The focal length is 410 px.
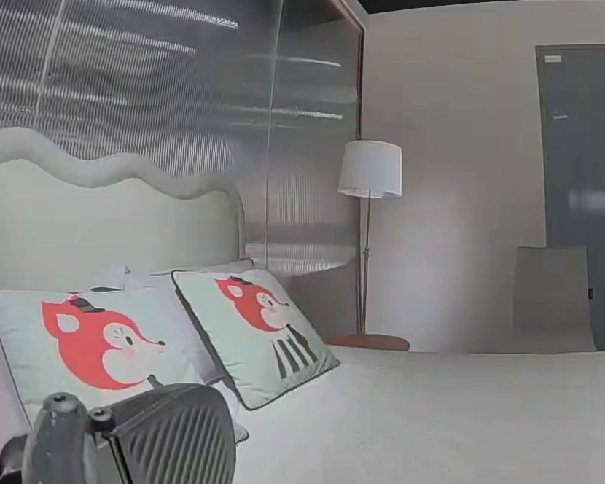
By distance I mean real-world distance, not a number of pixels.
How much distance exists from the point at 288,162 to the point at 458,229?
1.33 metres

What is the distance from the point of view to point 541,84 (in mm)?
2481

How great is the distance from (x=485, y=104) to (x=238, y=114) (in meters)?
1.85

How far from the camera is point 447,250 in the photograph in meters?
2.81

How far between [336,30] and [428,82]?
0.81m

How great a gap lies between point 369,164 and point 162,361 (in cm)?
173.7

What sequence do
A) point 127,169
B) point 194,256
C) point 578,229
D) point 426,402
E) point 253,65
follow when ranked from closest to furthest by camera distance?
point 426,402
point 127,169
point 194,256
point 253,65
point 578,229

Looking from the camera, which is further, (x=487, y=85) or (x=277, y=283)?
(x=487, y=85)

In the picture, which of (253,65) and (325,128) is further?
(325,128)

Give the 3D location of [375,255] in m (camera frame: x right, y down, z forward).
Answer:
(0.537, 0.102, 3.053)

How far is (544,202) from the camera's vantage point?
2.50 metres

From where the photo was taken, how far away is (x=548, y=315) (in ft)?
5.62

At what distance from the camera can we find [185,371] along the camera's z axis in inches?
32.53

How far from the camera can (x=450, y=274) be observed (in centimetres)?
279.6

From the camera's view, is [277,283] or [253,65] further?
[253,65]

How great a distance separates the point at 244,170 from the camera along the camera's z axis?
1.91m

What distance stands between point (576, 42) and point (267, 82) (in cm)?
226.8

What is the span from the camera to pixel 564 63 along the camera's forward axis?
2.38 m

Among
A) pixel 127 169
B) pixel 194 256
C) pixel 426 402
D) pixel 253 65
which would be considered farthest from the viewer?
pixel 253 65

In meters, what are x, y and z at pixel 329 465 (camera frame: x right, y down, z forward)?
(0.023, 0.407, 0.705)

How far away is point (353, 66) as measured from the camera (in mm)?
3022

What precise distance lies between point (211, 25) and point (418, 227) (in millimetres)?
1965

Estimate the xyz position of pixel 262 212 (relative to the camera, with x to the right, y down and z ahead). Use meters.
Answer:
(-0.196, -0.139, 2.041)
